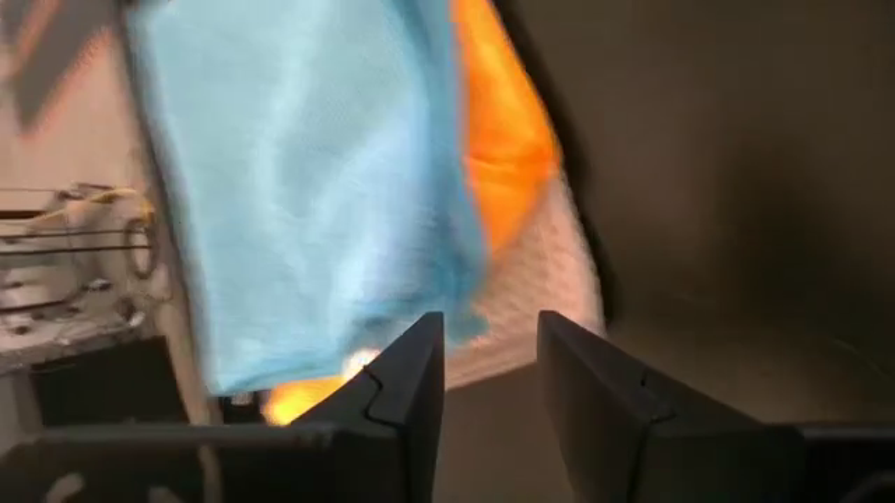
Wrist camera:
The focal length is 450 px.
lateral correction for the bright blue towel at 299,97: left
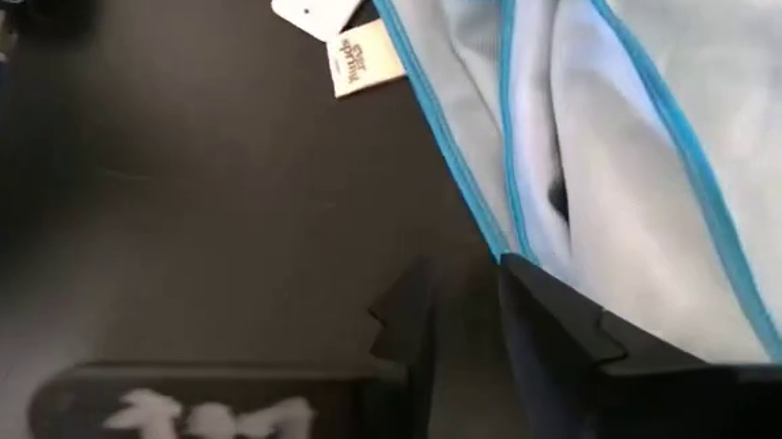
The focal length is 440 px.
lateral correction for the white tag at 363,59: left
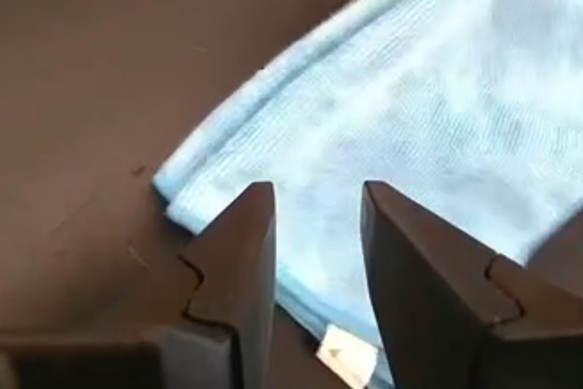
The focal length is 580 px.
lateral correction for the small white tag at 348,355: right
